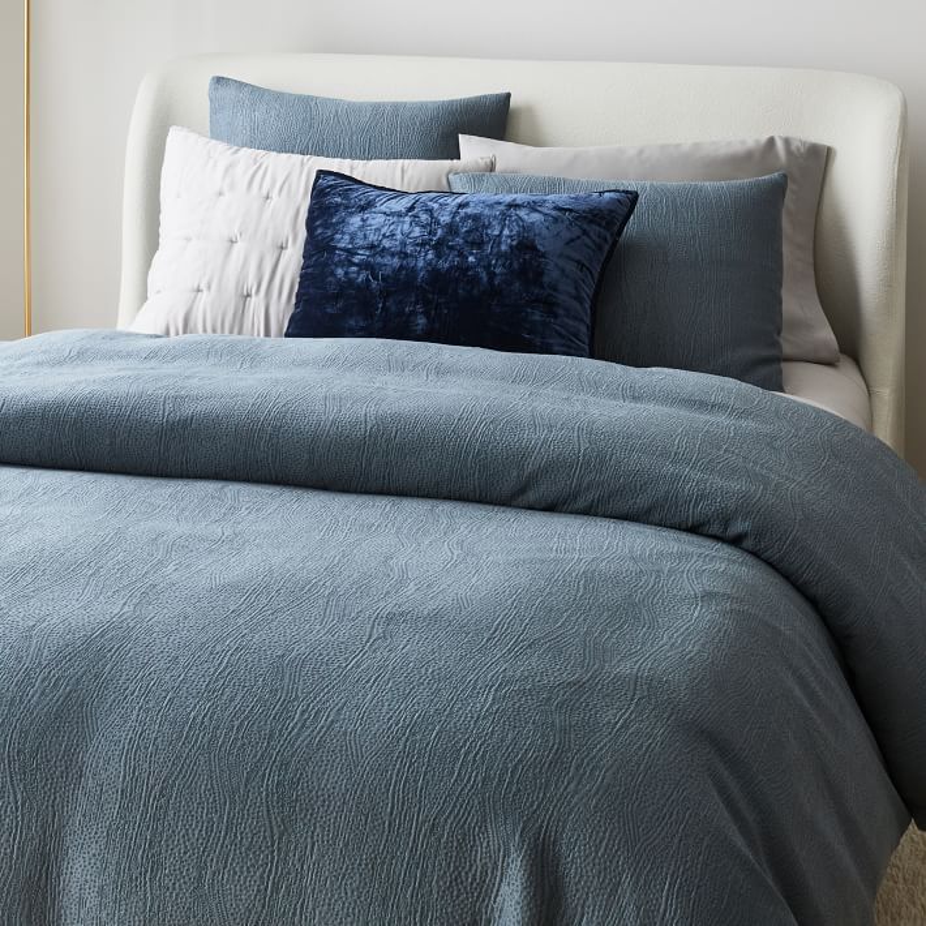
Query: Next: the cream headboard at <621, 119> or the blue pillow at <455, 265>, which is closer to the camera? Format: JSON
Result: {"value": "blue pillow"}
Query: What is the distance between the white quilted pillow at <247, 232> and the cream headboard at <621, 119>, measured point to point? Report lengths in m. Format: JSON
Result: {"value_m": 0.85}
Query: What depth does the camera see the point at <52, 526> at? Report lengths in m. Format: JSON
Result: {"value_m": 2.98}
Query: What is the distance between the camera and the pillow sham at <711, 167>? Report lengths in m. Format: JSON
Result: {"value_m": 4.25}
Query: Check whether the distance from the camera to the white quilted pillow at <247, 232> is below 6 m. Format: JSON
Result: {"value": true}
